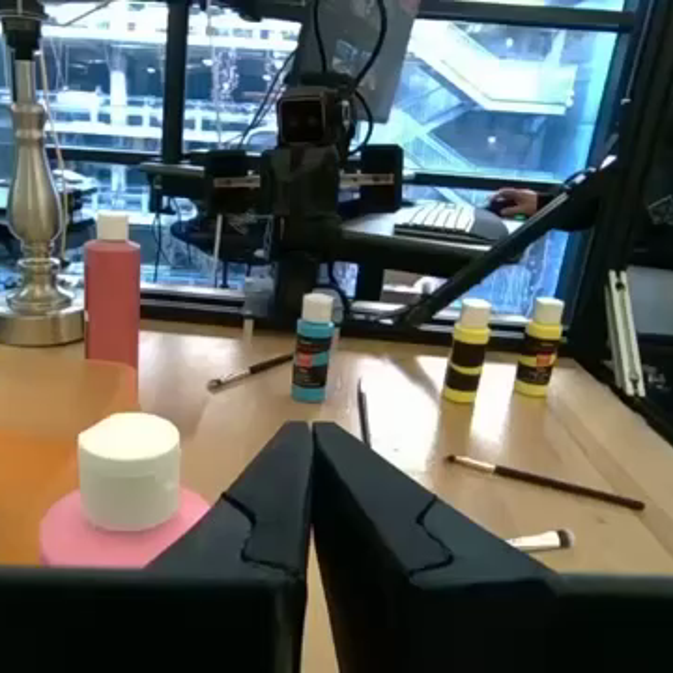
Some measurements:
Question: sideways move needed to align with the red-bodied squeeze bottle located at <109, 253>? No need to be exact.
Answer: 13 centimeters left.

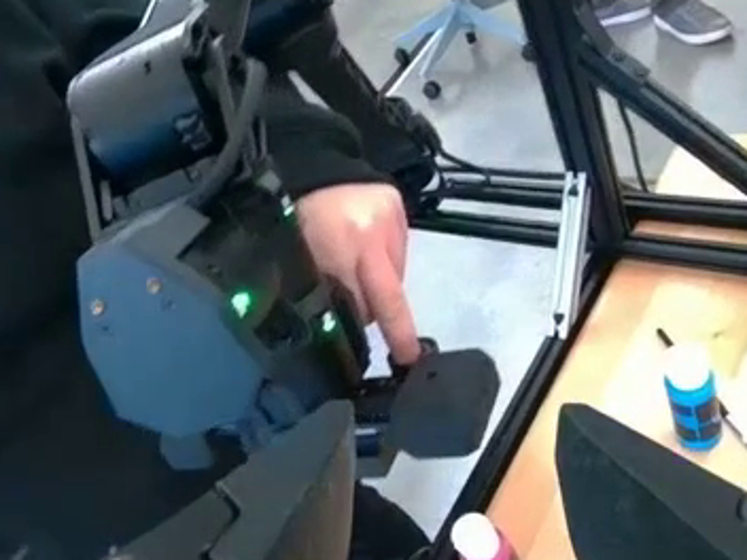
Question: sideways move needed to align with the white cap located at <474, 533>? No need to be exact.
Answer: 4 centimeters right.

